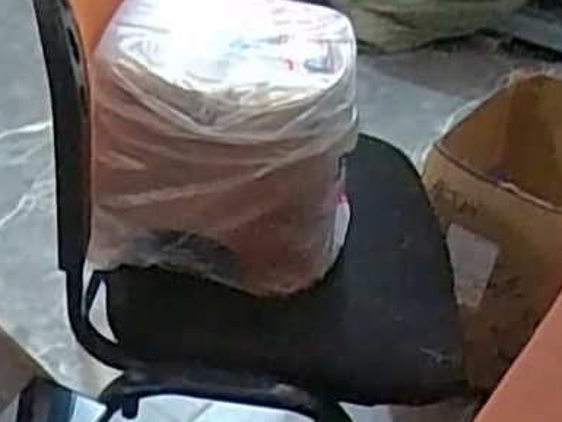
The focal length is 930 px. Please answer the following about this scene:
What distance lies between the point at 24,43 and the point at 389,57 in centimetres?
92.1

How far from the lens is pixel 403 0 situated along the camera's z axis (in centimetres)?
214.7

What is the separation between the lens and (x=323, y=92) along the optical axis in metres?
0.859

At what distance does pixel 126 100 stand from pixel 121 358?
0.258m

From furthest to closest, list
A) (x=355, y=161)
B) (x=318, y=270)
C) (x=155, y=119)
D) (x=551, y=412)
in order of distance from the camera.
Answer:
(x=355, y=161) → (x=318, y=270) → (x=155, y=119) → (x=551, y=412)

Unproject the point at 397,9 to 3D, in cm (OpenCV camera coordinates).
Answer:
(26.4, -45.9, 219.4)

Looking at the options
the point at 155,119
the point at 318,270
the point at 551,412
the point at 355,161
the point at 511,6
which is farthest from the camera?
the point at 511,6

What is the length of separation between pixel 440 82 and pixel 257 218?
1596 millimetres

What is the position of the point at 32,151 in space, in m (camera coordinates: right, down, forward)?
(-0.508, -0.123, 1.883)

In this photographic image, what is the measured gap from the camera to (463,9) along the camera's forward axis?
214.2cm

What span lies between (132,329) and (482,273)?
53.8cm

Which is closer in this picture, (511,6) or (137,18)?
(137,18)

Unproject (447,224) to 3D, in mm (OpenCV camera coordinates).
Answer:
(222, 19, 1275)

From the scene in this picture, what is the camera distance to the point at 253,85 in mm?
848

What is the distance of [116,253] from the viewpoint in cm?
93.0

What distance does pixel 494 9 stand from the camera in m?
2.120

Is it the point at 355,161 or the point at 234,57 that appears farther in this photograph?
the point at 355,161

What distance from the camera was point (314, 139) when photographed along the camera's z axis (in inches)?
33.39

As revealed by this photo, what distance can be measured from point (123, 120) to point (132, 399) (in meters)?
0.273

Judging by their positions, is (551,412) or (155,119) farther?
(155,119)

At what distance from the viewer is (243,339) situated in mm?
996

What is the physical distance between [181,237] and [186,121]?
0.123m

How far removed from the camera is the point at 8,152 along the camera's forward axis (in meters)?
1.928
